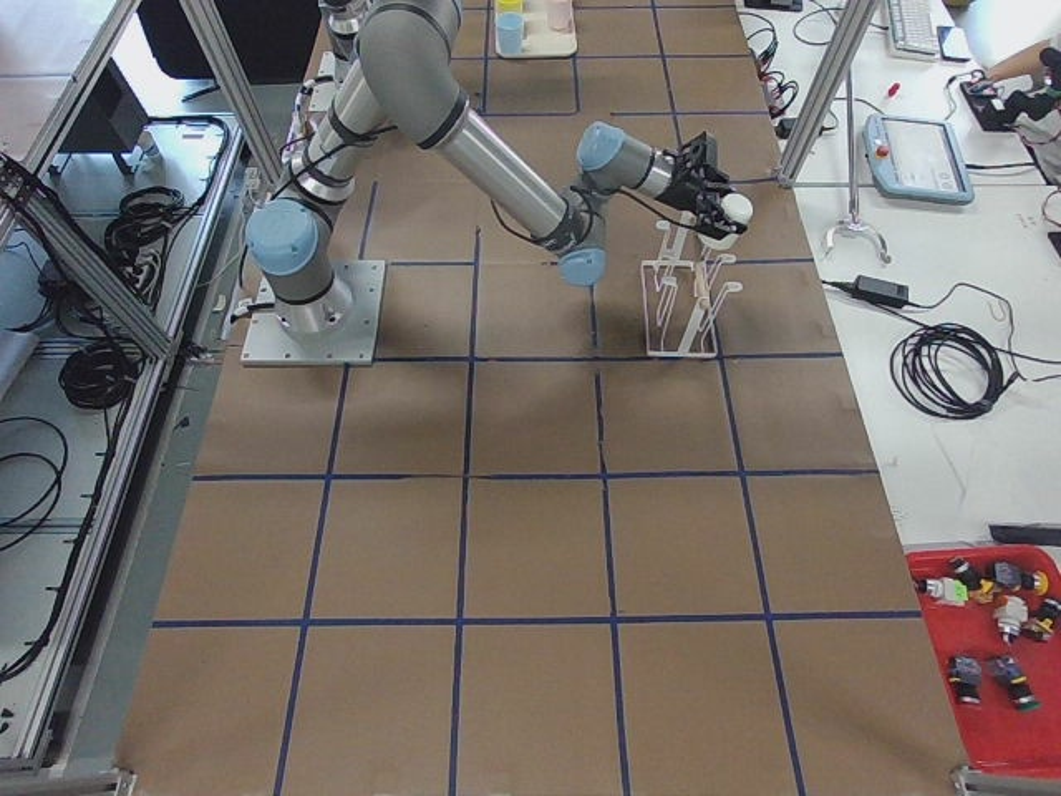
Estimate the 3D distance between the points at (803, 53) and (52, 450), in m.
2.49
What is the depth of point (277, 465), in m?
1.07
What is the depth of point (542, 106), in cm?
156.0
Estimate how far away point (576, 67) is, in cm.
163.6
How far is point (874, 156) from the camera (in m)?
1.51
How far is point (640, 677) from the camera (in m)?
0.91
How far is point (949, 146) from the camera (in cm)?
152.8
